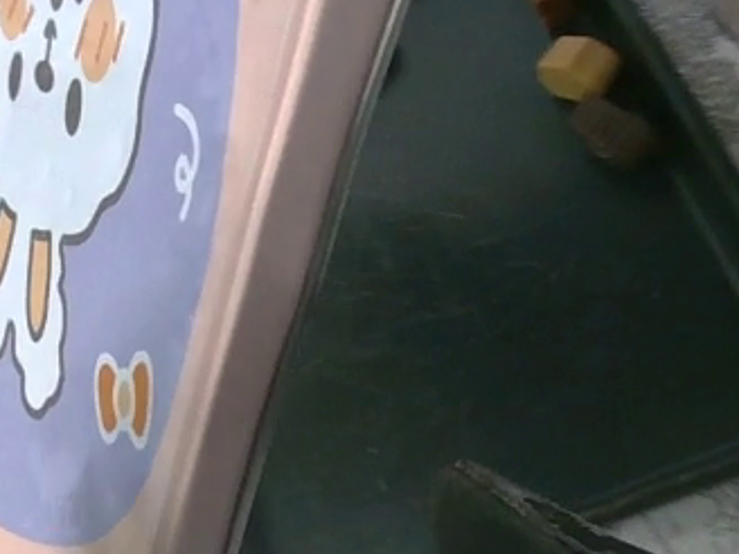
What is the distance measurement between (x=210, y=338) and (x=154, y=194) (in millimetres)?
27

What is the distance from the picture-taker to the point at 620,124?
372 millimetres

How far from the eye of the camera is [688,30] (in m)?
0.402

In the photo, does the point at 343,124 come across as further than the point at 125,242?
No

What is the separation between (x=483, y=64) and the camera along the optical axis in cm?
44.2

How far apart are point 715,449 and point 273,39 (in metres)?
0.266

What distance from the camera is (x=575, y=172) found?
400 millimetres

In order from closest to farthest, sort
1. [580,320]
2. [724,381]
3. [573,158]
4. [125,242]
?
[125,242]
[724,381]
[580,320]
[573,158]

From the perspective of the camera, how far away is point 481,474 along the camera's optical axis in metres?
0.138

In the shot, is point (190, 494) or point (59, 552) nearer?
point (190, 494)

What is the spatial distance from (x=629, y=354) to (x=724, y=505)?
0.060 m

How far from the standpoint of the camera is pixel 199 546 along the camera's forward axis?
5.28 inches

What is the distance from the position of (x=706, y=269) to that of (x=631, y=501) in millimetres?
87

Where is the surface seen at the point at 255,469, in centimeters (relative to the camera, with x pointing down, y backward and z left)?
(2.7, -13.3, 1.6)

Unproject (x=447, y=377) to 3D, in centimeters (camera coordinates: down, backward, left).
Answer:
(4.0, -39.2, -2.8)

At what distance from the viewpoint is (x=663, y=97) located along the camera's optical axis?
37.0cm

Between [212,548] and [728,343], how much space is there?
254mm

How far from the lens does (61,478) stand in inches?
6.17

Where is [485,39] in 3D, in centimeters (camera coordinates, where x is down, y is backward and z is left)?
(-10.1, -44.6, -4.6)

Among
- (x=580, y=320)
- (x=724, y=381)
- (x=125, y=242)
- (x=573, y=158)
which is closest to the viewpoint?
(x=125, y=242)

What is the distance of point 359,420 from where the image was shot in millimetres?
402

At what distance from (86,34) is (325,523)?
27.3 centimetres

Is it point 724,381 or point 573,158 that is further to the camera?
point 573,158
